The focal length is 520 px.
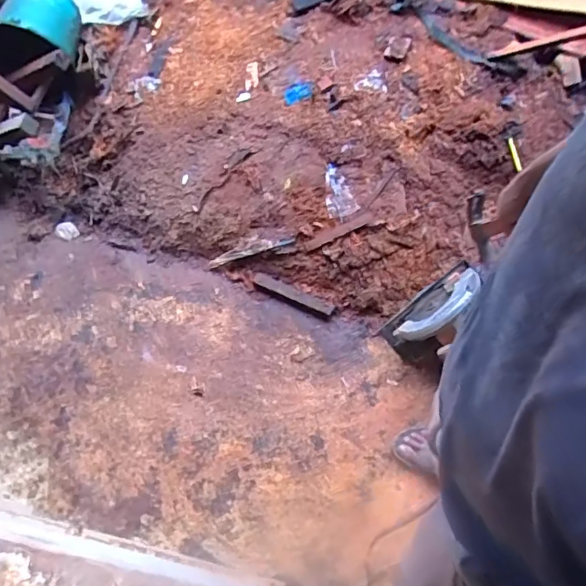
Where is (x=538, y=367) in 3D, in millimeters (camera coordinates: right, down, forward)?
(137, 42, 293)

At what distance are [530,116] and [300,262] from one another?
0.80 m

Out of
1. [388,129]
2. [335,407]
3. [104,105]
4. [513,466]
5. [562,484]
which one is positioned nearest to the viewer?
[562,484]

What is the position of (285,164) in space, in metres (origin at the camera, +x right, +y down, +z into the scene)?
(-0.022, -0.401, 1.628)

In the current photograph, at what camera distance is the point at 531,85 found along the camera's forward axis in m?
1.57

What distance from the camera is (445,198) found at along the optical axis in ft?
4.95

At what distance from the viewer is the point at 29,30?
69.20 inches

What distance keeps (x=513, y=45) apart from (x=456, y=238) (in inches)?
26.13

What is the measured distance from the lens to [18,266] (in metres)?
1.73

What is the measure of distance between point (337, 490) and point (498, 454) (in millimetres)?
1072

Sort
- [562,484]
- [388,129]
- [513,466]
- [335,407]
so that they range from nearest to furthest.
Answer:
1. [562,484]
2. [513,466]
3. [335,407]
4. [388,129]

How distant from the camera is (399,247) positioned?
1.50 metres

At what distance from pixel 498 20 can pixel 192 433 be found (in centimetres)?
160.0

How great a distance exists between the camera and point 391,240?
150.6 cm

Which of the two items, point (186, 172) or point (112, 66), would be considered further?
point (112, 66)

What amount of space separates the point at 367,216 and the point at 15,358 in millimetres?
1126

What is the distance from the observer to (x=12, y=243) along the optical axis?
178.0 centimetres

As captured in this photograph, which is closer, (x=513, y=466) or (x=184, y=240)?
(x=513, y=466)

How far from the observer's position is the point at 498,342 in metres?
0.35

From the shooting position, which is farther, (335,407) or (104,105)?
(104,105)

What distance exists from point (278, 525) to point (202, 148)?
114.7cm

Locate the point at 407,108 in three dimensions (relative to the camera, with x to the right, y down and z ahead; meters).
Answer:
(0.350, -0.563, 1.597)

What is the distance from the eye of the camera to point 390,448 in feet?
4.47
